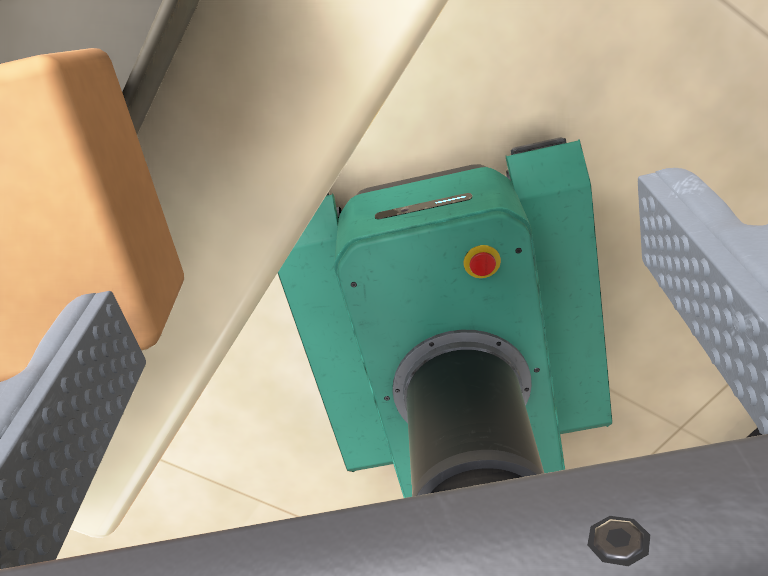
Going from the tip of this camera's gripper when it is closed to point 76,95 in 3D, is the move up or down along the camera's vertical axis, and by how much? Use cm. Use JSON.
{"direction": "up", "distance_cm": 3.9}

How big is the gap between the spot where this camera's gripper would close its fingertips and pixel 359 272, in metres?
0.776

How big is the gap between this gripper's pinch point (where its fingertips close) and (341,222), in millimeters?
865

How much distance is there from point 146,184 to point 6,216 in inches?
1.75

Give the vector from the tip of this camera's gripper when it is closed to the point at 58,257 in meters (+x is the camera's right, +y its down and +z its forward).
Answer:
(-0.072, -0.004, 0.009)

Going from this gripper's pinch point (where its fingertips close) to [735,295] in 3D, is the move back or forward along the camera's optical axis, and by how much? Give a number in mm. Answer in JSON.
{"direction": "back", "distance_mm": 49}

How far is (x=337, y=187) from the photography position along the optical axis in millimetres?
1123

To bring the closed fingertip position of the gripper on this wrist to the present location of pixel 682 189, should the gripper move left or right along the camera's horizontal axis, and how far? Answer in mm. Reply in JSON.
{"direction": "right", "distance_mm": 56}

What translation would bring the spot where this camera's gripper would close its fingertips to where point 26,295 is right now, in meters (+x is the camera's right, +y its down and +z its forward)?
(-0.080, 0.005, 0.011)

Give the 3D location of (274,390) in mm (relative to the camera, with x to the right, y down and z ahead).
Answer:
(-203, 190, 1325)

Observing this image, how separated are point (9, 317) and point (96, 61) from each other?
0.216 ft

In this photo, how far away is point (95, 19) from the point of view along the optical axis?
233mm

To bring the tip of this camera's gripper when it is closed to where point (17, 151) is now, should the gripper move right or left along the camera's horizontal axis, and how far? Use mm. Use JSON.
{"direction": "left", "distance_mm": 76}

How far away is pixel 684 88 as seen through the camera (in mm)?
1050

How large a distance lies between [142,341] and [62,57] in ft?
0.216

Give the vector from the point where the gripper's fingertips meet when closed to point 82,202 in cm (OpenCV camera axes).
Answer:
(-6.5, -1.6, 0.5)

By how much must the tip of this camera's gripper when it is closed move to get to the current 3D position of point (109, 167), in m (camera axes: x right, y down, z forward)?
(-0.062, -0.025, 0.014)

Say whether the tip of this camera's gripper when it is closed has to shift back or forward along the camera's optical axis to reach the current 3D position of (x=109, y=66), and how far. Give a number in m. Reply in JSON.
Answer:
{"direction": "forward", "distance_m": 0.035}

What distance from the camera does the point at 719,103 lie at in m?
1.062

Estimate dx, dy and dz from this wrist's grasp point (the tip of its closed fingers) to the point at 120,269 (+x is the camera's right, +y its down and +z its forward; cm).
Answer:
(-5.9, -0.1, 1.2)
